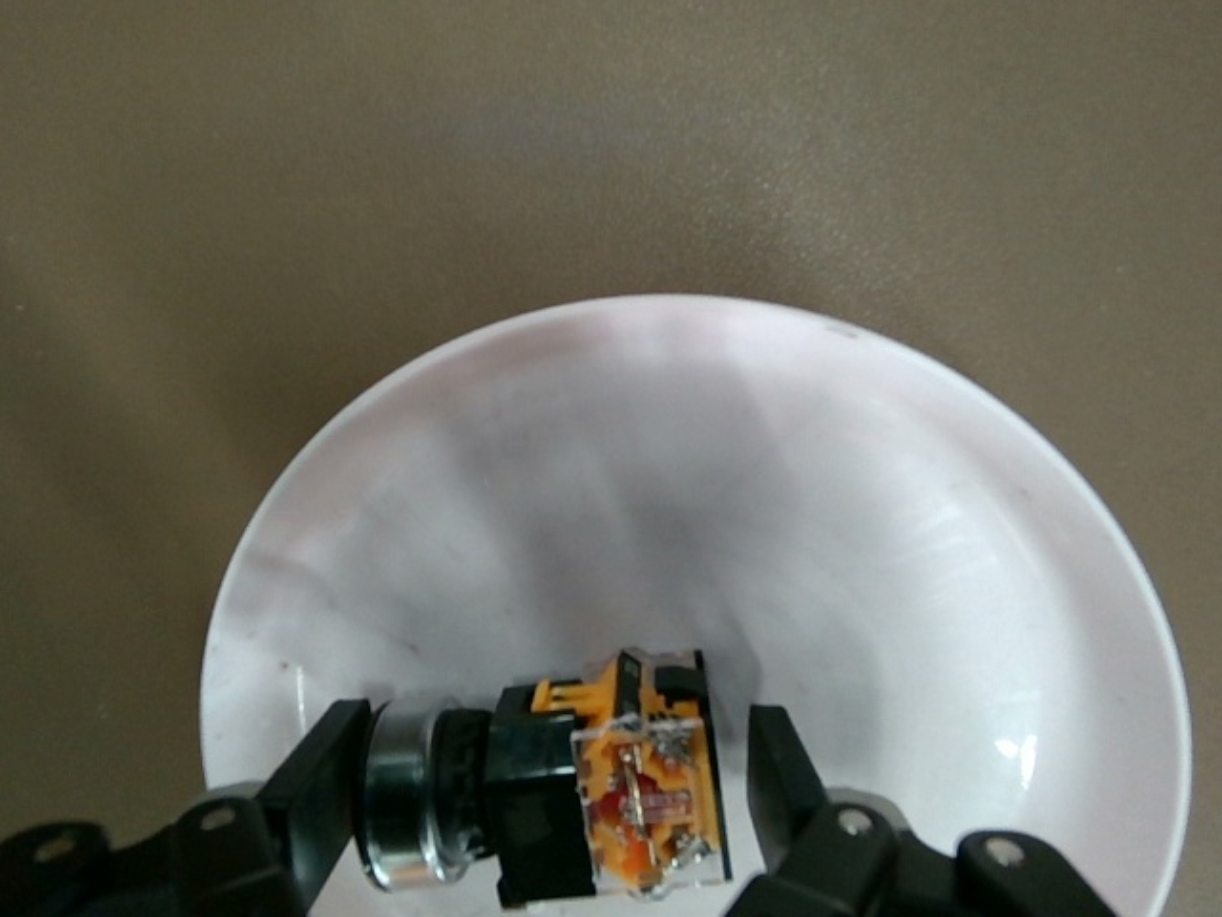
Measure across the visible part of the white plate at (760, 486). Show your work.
True size: about 16.3 cm
Edge pixels: (263, 503), (1178, 669)
Apparent size = sqrt((1178 - 263)^2 + (669 - 503)^2) = 930 px
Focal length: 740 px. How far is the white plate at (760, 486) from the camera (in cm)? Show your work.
Distance from the camera = focal length * true size / apparent size = 740 * 16.3 / 930 = 13.0 cm
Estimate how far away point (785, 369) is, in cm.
12.9
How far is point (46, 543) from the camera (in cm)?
16.1
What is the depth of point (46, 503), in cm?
15.9
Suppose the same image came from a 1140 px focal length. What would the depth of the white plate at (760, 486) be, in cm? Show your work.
Distance from the camera = focal length * true size / apparent size = 1140 * 16.3 / 930 = 20.0 cm
